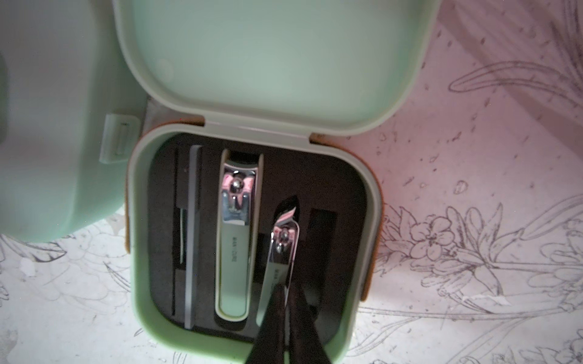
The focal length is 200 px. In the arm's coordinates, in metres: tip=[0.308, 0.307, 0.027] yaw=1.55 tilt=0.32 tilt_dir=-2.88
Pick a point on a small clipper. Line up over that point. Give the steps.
Small clipper: at (286, 228)
Spot straight below the gripper: (288, 294)
Gap right in the picture ≈ -0.002 m
Gap up in the picture ≈ 0.030 m
Picture right, in the arm's axes = (cos(yaw), sin(yaw)) = (cos(1.55), sin(1.55)) = (0.021, 1.000)
Picture up, in the arm's axes = (-sin(yaw), cos(yaw)) = (-1.000, 0.021)
Move = gap right × picture right + gap up × picture up = -0.002 × (0.021, 1.000) + 0.030 × (-1.000, 0.021) = (-0.030, -0.001) m
New position = tip + move = (0.308, 0.307) + (-0.030, -0.001) = (0.278, 0.306) m
Distance to move = √((-0.030)² + (-0.001)²) = 0.030 m
Lined up before the move (within 0.02 m)? 0.030 ≥ 0.02, so no
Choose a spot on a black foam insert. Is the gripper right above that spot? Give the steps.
Black foam insert: at (312, 176)
Spot straight below the gripper: (288, 294)
Gap right in the picture ≈ 0.010 m
Gap up in the picture ≈ 0.052 m
Picture right, in the arm's axes = (cos(yaw), sin(yaw)) = (cos(1.55), sin(1.55)) = (0.021, 1.000)
Picture up, in the arm's axes = (-sin(yaw), cos(yaw)) = (-1.000, 0.021)
Move = gap right × picture right + gap up × picture up = 0.010 × (0.021, 1.000) + 0.052 × (-1.000, 0.021) = (-0.052, 0.011) m
New position = tip + move = (0.308, 0.307) + (-0.052, 0.011) = (0.256, 0.318) m
Distance to move = √((-0.052)² + 0.011²) = 0.053 m
Lined up (within 0.02 m)? 0.053 ≥ 0.02, so no
